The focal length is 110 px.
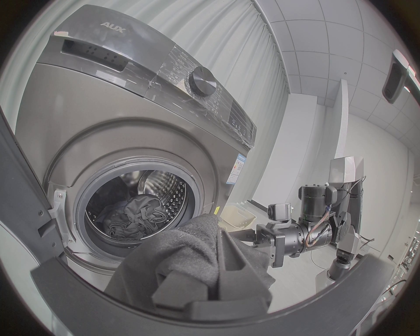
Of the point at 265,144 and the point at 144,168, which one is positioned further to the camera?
the point at 265,144

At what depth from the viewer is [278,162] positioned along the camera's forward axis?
2.22 meters

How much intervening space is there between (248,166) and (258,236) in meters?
1.63

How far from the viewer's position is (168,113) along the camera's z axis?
179 mm

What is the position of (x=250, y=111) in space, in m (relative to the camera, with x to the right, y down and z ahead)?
(0.503, -0.684, 1.272)

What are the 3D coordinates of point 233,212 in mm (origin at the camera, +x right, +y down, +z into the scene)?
(218, 420, 995)

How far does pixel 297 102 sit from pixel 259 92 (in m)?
1.74

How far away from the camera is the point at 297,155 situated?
6.553 ft

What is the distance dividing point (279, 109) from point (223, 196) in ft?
7.87

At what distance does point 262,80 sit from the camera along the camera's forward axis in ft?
4.05

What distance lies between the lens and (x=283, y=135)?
7.250 ft

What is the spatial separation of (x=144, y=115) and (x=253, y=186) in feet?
7.73

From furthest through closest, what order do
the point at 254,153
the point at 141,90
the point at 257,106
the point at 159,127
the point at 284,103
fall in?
the point at 284,103
the point at 254,153
the point at 257,106
the point at 159,127
the point at 141,90

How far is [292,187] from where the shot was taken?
2.02 m

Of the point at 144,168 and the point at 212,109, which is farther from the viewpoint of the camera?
the point at 212,109

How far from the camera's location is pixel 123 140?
0.517 ft

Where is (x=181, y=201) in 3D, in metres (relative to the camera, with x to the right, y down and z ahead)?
(-0.105, 0.128, 0.404)

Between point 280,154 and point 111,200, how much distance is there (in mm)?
2711

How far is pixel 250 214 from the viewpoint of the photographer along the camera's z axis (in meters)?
0.91

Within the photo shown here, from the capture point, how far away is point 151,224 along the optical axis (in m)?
0.41

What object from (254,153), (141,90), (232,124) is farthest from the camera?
(254,153)

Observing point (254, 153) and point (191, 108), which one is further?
point (254, 153)

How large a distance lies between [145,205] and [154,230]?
0.358 ft
